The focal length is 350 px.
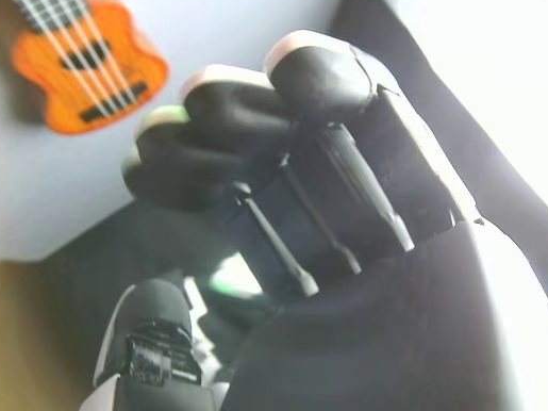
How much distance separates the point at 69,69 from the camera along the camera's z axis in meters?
0.270

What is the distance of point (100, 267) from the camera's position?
685mm

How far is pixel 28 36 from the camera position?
0.745ft

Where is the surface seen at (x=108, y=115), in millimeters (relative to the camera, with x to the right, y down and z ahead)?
(-148, -80, 339)

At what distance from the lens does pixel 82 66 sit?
0.273 m

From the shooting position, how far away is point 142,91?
0.342 m

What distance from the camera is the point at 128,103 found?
0.342m

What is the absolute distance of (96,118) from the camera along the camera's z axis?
13.10 inches

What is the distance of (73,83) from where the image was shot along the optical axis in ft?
0.926

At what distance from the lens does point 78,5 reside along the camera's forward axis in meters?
0.230
